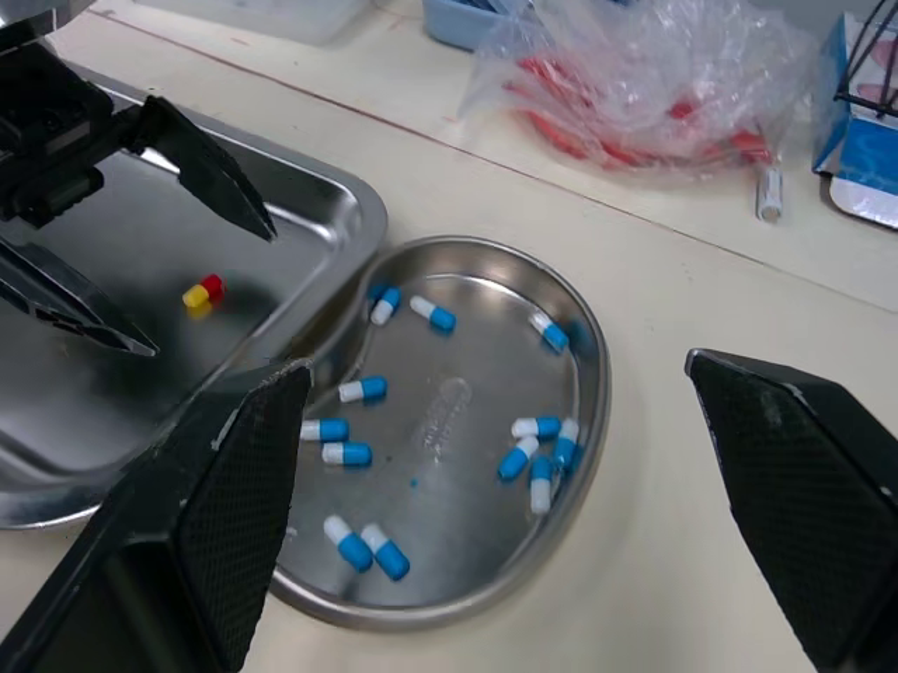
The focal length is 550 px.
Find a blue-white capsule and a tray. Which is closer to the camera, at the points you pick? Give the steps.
Blue-white capsule: at (553, 335), depth ~ 24.9 cm
Tray: at (469, 533), depth ~ 18.8 cm
Depths: 18.8 < 24.9
Closer: tray
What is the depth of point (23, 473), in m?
0.17
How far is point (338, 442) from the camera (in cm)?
20.5
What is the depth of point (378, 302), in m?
0.25
